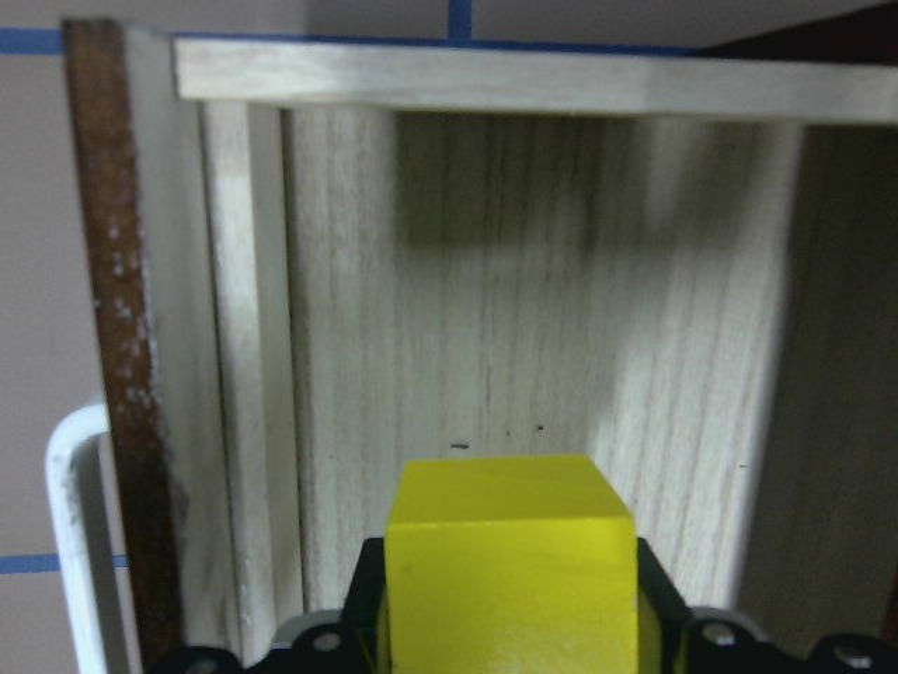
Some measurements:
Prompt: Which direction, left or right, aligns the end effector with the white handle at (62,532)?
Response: Left, I think.

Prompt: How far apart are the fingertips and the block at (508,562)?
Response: 1.1 in away.

